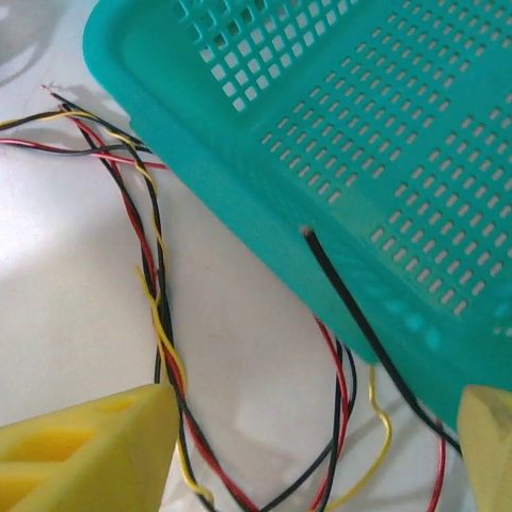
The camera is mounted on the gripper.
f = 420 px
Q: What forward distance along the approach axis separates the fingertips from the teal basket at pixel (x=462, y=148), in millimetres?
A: In the gripper's forward direction, the gap from the tips to the teal basket at pixel (x=462, y=148) measures 192 mm.
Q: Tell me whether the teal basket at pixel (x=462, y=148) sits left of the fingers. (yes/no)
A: no
